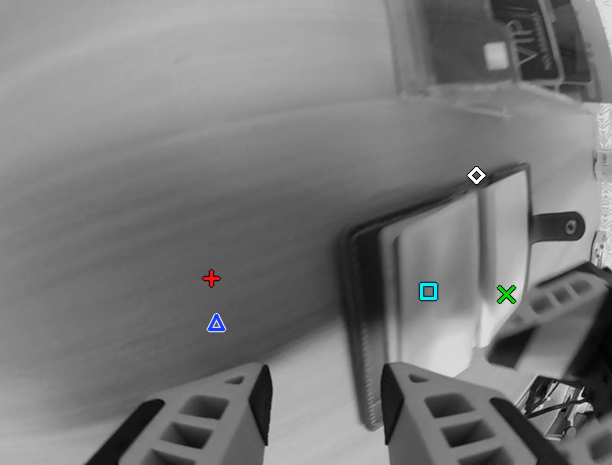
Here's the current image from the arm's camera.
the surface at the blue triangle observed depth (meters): 0.09
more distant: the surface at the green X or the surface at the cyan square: surface at the green X
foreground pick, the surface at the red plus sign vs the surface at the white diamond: surface at the red plus sign
